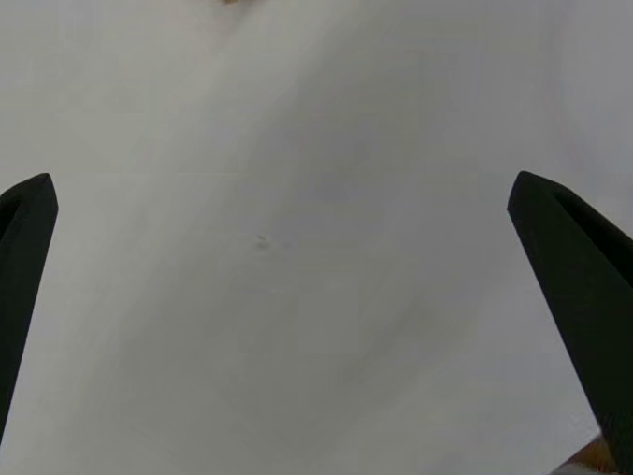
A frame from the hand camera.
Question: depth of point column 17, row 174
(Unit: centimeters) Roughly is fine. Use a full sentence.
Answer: Point column 17, row 174 lies at roughly 22 cm from the camera.

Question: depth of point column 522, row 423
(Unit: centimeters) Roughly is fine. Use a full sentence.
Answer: Point column 522, row 423 lies at roughly 27 cm from the camera.

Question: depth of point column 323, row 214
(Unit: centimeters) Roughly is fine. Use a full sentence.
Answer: Point column 323, row 214 lies at roughly 23 cm from the camera.

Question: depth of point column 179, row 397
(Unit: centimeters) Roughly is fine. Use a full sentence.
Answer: Point column 179, row 397 lies at roughly 27 cm from the camera.

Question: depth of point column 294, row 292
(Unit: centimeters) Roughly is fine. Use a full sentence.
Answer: Point column 294, row 292 lies at roughly 24 cm from the camera.

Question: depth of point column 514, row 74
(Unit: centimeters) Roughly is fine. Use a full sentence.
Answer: Point column 514, row 74 lies at roughly 21 cm from the camera.

